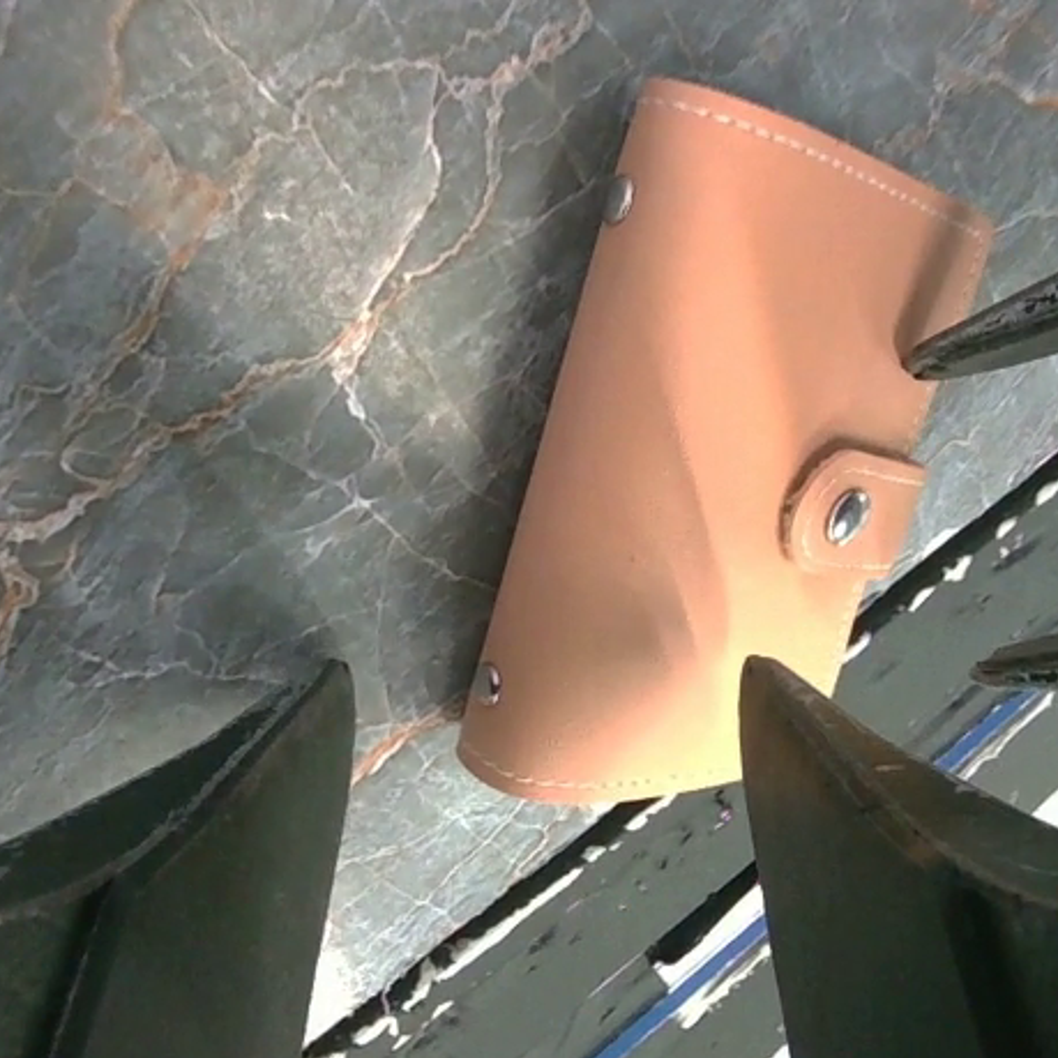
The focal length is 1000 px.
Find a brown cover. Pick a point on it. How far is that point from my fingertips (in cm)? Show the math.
Where the fingertips would meet: pixel (542, 681), depth ≈ 14.9 cm
Brown cover: pixel (787, 259), depth ≈ 13.8 cm
Ahead = object depth − fingertip depth = 13.8 − 14.9 = -1.1 cm
Right of the fingertips ≈ 3.4 cm
Down from the fingertips ≈ -6.0 cm
Total distance = √(ahead² + right² + down²) = √((-1.1)² + 3.4² + (-6.0)²) = 7.0 cm
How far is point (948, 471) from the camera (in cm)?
21.4
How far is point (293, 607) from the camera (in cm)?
14.4
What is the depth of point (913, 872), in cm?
7.6
